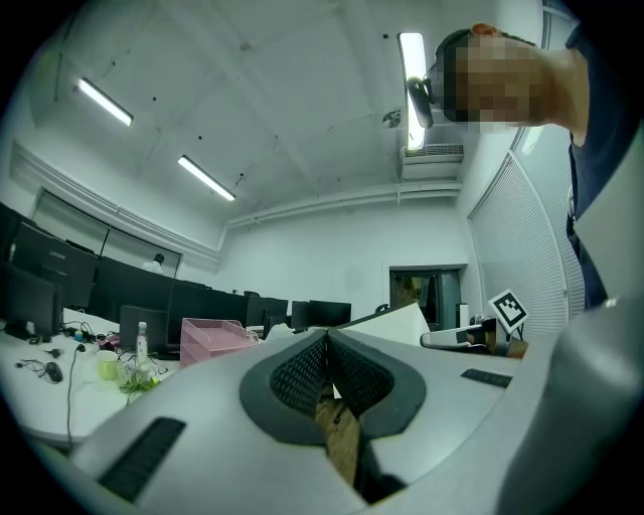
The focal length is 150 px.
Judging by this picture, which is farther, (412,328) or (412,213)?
(412,213)

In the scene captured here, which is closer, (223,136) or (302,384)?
(302,384)

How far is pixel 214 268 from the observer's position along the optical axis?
139.14 inches

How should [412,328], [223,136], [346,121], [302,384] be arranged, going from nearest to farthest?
1. [302,384]
2. [412,328]
3. [346,121]
4. [223,136]

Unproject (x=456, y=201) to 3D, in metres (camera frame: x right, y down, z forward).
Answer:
(2.264, -0.940, 1.991)

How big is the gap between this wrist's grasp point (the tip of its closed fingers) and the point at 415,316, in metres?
0.219

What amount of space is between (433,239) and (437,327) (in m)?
1.324

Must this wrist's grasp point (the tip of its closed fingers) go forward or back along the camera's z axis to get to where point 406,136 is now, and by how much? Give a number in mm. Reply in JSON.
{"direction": "forward", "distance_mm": 1150}

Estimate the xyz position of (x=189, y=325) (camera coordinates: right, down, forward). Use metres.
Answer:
(-0.570, 0.294, 0.494)

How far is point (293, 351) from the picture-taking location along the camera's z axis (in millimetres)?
72

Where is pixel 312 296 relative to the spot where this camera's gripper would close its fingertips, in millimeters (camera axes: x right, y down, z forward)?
(-176, 602, 2368)

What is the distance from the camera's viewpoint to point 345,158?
7.427ft

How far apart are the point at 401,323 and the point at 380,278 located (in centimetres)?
206.6

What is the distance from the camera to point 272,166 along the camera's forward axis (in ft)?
8.224

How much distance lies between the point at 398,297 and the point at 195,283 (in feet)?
14.139

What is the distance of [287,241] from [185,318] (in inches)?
102.93

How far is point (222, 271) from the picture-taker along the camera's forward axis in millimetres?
3538

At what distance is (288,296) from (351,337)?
2.723m

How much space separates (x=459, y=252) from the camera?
1824 millimetres

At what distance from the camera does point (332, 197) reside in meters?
2.498

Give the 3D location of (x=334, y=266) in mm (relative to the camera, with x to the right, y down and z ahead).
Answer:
(201, 151, 2521)

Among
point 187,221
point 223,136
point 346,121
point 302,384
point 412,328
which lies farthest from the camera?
point 187,221

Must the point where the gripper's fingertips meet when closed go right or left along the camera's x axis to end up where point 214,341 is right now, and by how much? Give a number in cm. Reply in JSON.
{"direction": "left", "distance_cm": 49.8}

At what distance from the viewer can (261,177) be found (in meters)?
2.767

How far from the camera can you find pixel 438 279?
6.574ft

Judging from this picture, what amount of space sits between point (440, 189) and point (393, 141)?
39.87 inches

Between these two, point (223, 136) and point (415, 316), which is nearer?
point (415, 316)
